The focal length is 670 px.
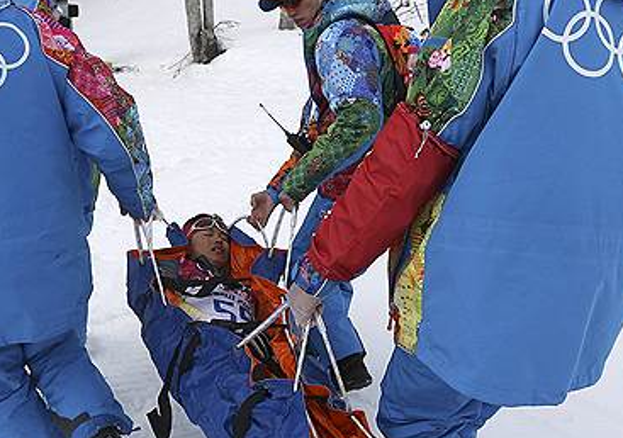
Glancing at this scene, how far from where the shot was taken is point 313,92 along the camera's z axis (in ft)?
9.57

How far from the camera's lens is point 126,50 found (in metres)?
14.9

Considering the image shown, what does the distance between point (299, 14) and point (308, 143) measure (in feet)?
1.81

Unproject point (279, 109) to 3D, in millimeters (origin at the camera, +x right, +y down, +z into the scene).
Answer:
(-417, -1337, 8343)

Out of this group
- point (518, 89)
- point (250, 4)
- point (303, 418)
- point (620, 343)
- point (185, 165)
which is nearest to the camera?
point (518, 89)

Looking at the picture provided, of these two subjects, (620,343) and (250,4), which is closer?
(620,343)

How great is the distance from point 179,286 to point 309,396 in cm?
109

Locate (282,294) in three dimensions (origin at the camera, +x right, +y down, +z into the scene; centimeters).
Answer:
(-13, 34, 298)

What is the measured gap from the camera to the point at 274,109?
27.6 feet

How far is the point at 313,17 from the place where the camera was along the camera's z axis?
2890 millimetres

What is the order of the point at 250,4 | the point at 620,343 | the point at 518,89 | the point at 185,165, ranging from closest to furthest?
the point at 518,89 < the point at 620,343 < the point at 185,165 < the point at 250,4

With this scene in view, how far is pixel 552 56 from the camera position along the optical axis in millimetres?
1440

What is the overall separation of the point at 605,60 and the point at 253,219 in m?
1.76

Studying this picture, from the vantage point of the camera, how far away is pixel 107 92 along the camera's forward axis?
2.19 metres

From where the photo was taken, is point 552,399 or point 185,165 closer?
point 552,399

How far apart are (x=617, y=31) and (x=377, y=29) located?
125 cm

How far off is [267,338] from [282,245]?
1846 millimetres

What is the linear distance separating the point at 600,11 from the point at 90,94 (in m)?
1.48

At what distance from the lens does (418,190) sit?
1603 mm

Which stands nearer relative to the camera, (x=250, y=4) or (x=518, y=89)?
(x=518, y=89)

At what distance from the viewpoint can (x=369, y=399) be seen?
3019mm

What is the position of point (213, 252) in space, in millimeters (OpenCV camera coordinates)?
(-495, 168, 3285)

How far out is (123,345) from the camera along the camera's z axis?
3.36 m
